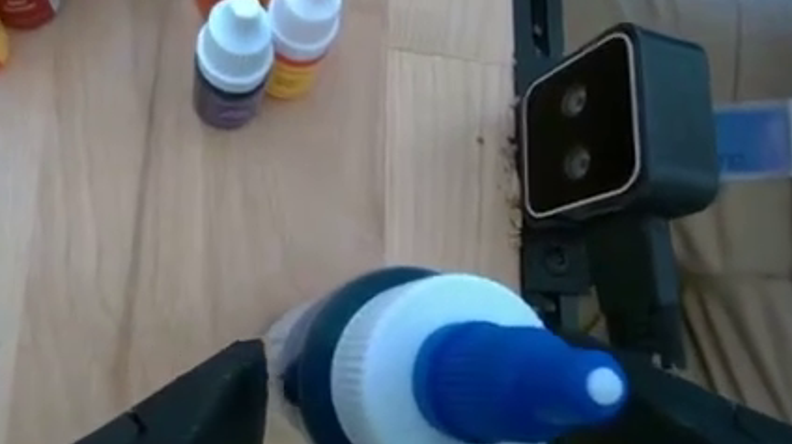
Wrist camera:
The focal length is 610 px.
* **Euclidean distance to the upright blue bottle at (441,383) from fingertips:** 4.4 centimeters
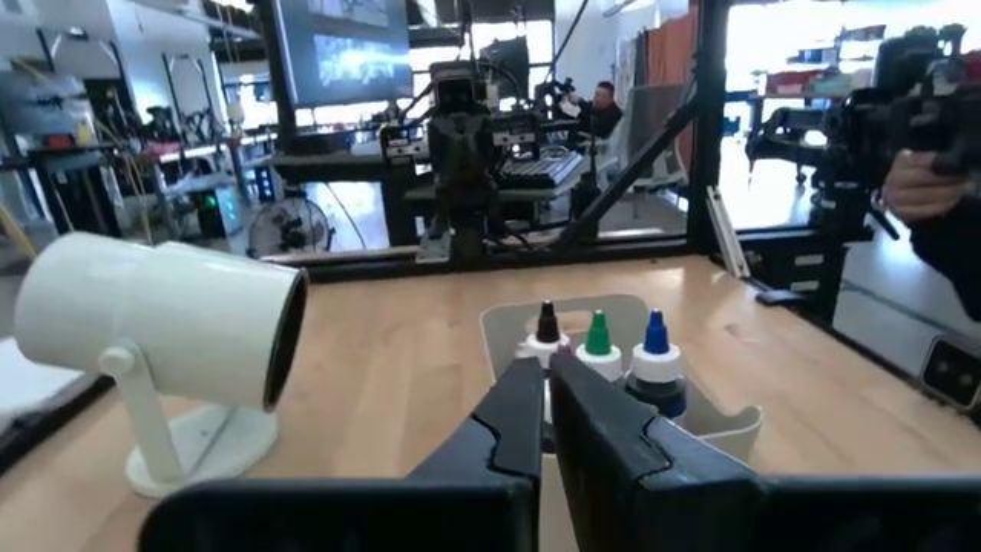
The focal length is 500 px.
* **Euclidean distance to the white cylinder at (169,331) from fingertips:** 28.8 centimeters
